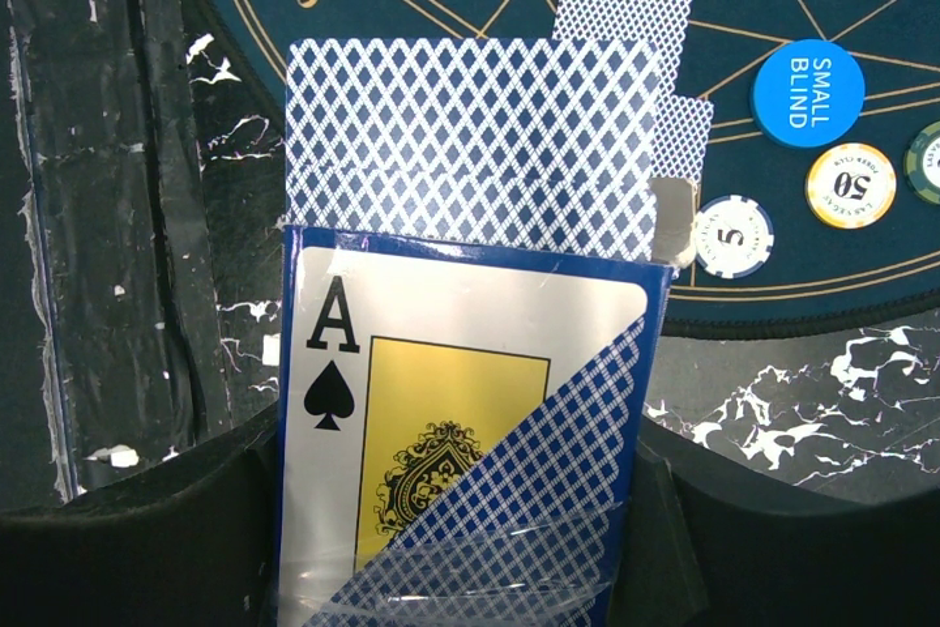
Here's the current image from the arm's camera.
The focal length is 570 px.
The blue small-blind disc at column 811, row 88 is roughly fifty-one millimetres across.
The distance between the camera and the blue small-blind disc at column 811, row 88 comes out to two hundred sixty-three millimetres.
